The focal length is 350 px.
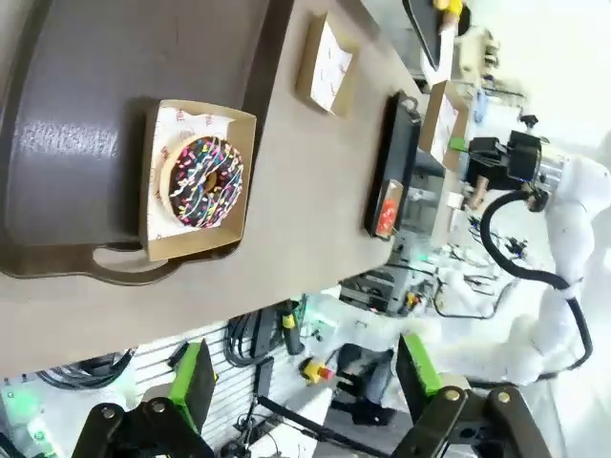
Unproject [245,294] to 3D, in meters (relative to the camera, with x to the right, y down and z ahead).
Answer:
(-0.086, 0.089, 0.493)

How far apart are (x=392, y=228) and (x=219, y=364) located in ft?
2.02

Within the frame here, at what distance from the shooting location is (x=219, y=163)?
32.2 cm

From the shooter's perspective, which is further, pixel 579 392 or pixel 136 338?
pixel 579 392

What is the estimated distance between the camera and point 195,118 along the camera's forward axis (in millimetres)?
309

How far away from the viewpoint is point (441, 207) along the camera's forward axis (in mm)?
2341

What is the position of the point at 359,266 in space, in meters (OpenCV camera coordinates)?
(0.144, 0.088, 0.902)

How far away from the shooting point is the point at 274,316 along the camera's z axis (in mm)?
855

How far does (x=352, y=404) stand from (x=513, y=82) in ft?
13.76

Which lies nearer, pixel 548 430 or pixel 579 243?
pixel 579 243

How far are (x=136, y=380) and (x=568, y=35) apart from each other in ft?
16.64

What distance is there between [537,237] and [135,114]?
4.94 m

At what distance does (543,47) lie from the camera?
10.268ft

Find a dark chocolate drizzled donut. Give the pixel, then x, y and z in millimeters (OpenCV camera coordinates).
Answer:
(202, 180), at (-96, -49, 313)

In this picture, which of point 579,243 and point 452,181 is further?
point 452,181

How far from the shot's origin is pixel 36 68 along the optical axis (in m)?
0.18

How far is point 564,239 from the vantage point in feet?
1.68

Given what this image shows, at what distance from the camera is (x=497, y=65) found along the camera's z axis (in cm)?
353.5
